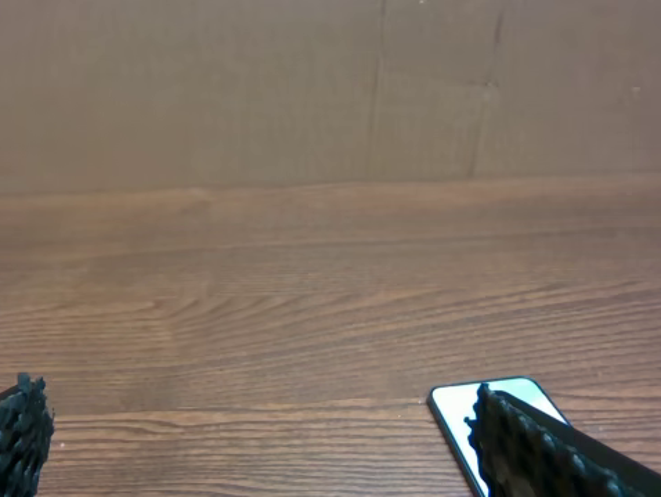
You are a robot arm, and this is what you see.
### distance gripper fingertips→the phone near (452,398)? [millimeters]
243 mm.

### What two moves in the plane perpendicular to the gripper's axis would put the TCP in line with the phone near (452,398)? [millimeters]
Right 124 mm / down 145 mm.

